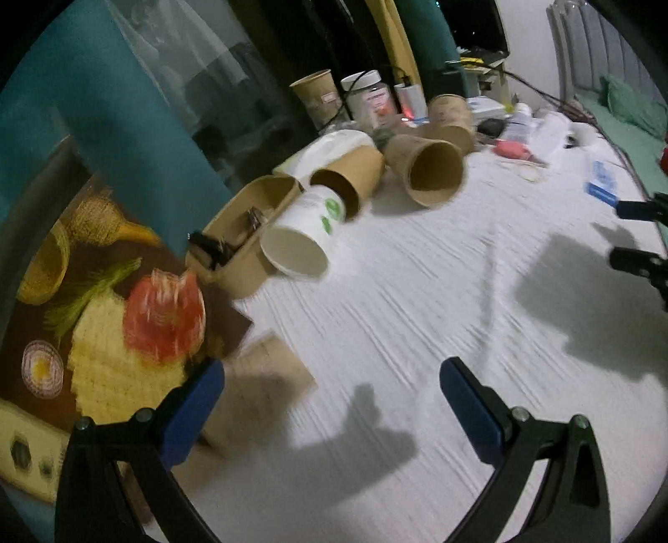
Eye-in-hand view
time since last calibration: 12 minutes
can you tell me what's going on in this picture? a gripper's open jaws are over a table with a white cloth, with paper cups, a brown container and other clutter toward the back and a food-print picture on the left.
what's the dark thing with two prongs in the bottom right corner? a black gripper finger
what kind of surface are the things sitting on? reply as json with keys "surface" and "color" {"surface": "cloth-covered table", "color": "white"}
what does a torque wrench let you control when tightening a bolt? how much torque is applied
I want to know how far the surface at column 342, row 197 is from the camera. ~28.5 cm.
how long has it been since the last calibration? it's been 12 minutes since the last calibration.
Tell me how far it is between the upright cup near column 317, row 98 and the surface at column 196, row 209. ~27.1 cm.
